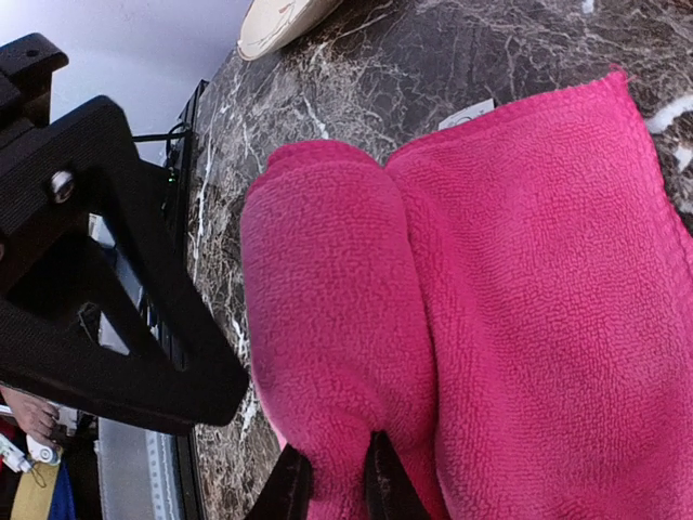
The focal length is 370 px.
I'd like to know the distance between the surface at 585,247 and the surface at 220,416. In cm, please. 9.7
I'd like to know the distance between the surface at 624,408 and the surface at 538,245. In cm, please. 4.7
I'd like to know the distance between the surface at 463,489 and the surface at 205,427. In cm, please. 20.2
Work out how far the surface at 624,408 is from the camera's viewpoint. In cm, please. 6.2
